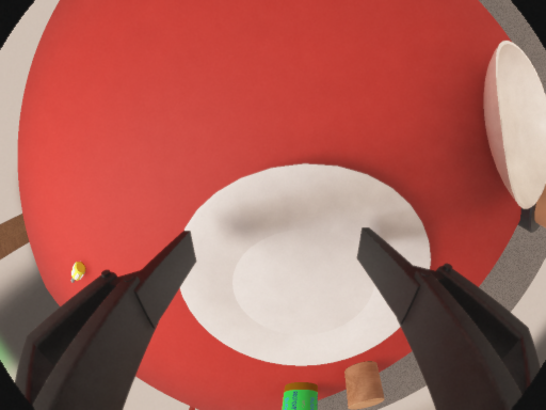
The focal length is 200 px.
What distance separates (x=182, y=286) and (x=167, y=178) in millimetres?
97

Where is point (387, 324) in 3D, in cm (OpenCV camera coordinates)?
(11.6, 12.0, 14.8)

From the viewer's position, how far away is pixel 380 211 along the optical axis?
0.387 ft

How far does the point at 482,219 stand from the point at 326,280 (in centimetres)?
18.3

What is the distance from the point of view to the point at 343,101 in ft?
0.373

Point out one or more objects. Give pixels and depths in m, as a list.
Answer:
- plate (298, 263): 0.150 m
- screwdriver (78, 271): 0.198 m
- cylinder (364, 385): 0.158 m

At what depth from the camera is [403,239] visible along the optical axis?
0.399 feet

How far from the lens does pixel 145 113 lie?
13.1 centimetres

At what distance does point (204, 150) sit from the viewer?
0.136 metres

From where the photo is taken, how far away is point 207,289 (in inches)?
6.36

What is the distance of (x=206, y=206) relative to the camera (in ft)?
0.416

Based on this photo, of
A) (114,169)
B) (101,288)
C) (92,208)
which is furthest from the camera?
(92,208)

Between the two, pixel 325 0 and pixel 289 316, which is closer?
pixel 325 0

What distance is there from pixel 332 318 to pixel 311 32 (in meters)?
0.248

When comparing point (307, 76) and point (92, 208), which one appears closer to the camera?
point (307, 76)

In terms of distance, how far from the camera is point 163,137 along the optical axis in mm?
136

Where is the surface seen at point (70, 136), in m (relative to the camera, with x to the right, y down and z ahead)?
(-0.272, -0.092, 0.148)

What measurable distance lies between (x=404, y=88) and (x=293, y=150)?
0.100 m
